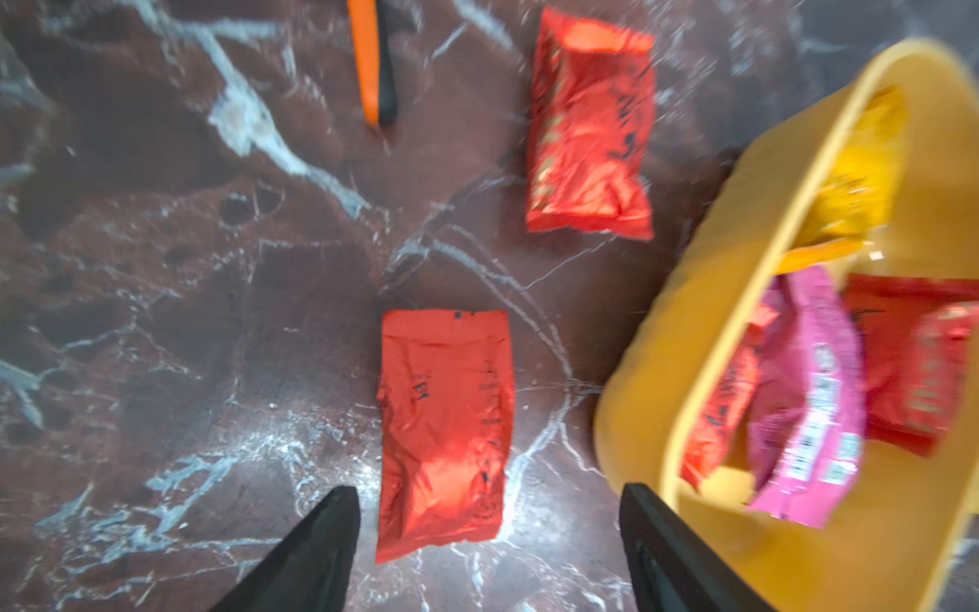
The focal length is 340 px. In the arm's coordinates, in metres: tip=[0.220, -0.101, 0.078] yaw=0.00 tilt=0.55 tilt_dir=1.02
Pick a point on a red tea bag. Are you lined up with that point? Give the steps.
Red tea bag: pixel (446, 362)
Spot straight below the gripper: (457, 441)
Offset right in the picture ≈ -0.002 m
Offset up in the picture ≈ 0.028 m
Picture right, in the arm's axes = (cos(yaw), sin(yaw)) = (cos(0.00), sin(0.00)) = (1.000, 0.000)
Picture up, in the arm's axes = (-sin(yaw), cos(yaw)) = (0.000, 1.000)
Move = offset right * picture right + offset up * picture up = -0.002 * (1.000, 0.000) + 0.028 * (0.000, 1.000) = (-0.002, 0.028) m
New position = tip + move = (0.220, -0.101) + (-0.002, 0.028) = (0.218, -0.073) m
Distance to move = sqrt((-0.002)^2 + 0.028^2) = 0.028 m
Lined up (within 0.02 m)? 0.028 >= 0.02, so no
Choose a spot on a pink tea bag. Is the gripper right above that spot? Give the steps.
Pink tea bag: pixel (807, 417)
Spot straight below the gripper: (457, 441)
Offset right in the picture ≈ 0.167 m
Offset up in the picture ≈ -0.002 m
Picture right, in the arm's axes = (cos(yaw), sin(yaw)) = (cos(0.00), sin(0.00)) = (1.000, 0.000)
Picture up, in the arm's axes = (-sin(yaw), cos(yaw)) = (0.000, 1.000)
Move = offset right * picture right + offset up * picture up = 0.167 * (1.000, 0.000) + (-0.002) * (0.000, 1.000) = (0.167, -0.002) m
New position = tip + move = (0.220, -0.101) + (0.167, -0.002) = (0.387, -0.103) m
Distance to move = sqrt(0.167^2 + (-0.002)^2) = 0.167 m
Lined up (within 0.02 m)? 0.167 >= 0.02, so no
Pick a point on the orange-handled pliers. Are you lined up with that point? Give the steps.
Orange-handled pliers: pixel (375, 73)
Spot straight below the gripper: (457, 441)
Offset right in the picture ≈ -0.029 m
Offset up in the picture ≈ 0.134 m
Picture right, in the arm's axes = (cos(yaw), sin(yaw)) = (cos(0.00), sin(0.00)) = (1.000, 0.000)
Picture up, in the arm's axes = (-sin(yaw), cos(yaw)) = (0.000, 1.000)
Move = offset right * picture right + offset up * picture up = -0.029 * (1.000, 0.000) + 0.134 * (0.000, 1.000) = (-0.029, 0.134) m
New position = tip + move = (0.220, -0.101) + (-0.029, 0.134) = (0.191, 0.033) m
Distance to move = sqrt((-0.029)^2 + 0.134^2) = 0.137 m
Lined up (within 0.02 m)? 0.137 >= 0.02, so no
